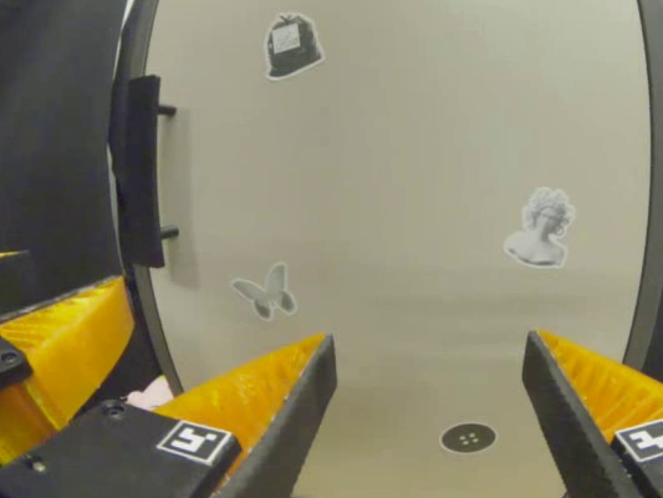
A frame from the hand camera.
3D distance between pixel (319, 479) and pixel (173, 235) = 31.0 centimetres
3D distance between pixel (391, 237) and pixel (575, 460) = 19.5 centimetres
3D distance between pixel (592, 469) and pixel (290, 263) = 24.4 centimetres
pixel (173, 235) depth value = 31.9 centimetres
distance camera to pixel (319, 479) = 36.3 centimetres
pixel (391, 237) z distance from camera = 25.7 centimetres
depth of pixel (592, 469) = 6.6 centimetres
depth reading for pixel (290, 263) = 28.9 centimetres
